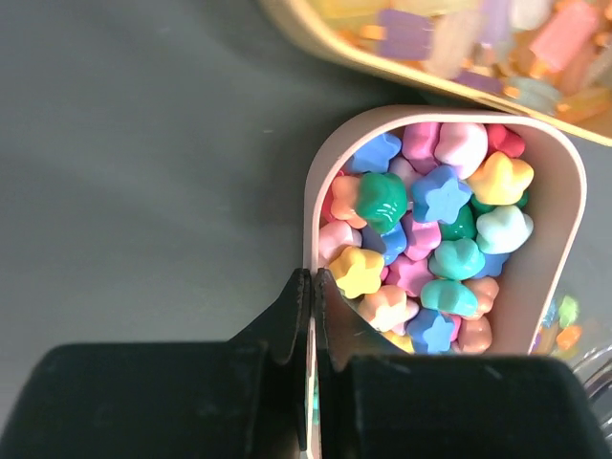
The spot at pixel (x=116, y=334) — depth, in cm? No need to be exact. 17 centimeters.
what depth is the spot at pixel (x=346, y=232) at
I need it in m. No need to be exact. 0.16 meters.
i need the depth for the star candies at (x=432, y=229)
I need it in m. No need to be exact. 0.16 meters.
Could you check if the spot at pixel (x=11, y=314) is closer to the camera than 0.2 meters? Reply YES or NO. YES.
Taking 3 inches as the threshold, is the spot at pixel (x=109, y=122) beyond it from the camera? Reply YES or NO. YES.
